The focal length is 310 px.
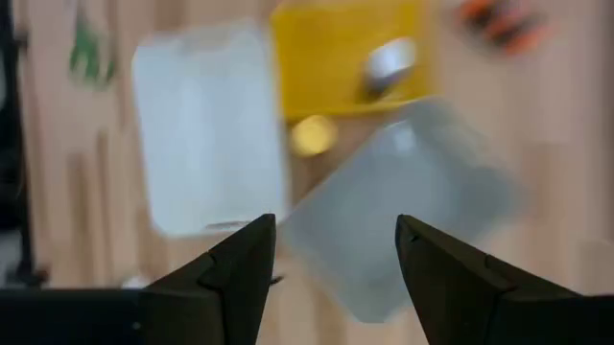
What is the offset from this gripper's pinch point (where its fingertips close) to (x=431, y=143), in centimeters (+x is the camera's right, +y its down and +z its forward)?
(12.6, -5.3, 23.3)

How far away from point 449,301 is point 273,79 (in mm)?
293

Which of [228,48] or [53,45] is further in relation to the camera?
[53,45]

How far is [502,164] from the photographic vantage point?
365 mm

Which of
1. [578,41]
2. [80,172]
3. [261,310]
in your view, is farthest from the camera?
[80,172]

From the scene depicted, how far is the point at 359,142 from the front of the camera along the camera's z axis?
376mm

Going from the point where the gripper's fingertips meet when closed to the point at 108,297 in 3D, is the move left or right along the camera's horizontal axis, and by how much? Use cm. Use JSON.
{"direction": "left", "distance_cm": 3.3}

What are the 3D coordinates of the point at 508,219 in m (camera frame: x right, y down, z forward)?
(0.238, 0.053, 0.364)

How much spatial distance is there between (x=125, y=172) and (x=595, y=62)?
580mm

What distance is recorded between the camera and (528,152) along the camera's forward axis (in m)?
0.36

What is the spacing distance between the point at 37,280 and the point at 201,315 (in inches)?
19.64

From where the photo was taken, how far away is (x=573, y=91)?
35.8 centimetres

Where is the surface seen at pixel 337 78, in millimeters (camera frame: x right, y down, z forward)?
(36, -116, 375)

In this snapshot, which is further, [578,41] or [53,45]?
[53,45]

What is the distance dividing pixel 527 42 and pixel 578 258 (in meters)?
0.26

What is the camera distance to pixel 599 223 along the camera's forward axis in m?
0.36

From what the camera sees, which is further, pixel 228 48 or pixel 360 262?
pixel 360 262

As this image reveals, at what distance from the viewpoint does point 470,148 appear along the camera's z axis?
0.37 meters

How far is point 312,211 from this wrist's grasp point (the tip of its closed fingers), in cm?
26.9

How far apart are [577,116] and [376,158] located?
0.774ft

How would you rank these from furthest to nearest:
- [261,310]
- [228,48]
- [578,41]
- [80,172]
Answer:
[80,172] → [578,41] → [228,48] → [261,310]

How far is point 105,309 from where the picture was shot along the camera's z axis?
3.4 centimetres

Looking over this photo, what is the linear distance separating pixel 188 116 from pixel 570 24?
1.527 ft

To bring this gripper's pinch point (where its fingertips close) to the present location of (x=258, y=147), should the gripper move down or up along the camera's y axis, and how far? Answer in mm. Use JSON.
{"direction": "up", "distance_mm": 52}

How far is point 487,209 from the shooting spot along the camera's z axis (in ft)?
1.03

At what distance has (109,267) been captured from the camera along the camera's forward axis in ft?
1.31

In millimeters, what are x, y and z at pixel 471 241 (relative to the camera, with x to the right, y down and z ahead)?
(160, 66, 301)
